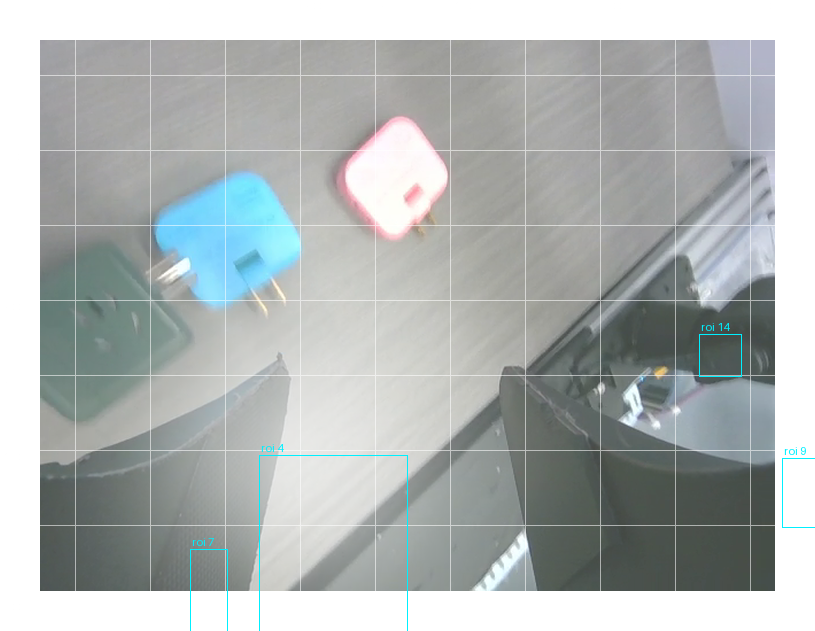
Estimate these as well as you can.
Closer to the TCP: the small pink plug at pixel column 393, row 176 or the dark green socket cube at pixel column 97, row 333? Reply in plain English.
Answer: Relative to the fingertips, the closer of the small pink plug at pixel column 393, row 176 and the dark green socket cube at pixel column 97, row 333 is the dark green socket cube.
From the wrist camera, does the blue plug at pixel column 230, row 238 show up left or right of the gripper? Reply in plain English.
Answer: From the hand's current position, the blue plug at pixel column 230, row 238 is to the left.
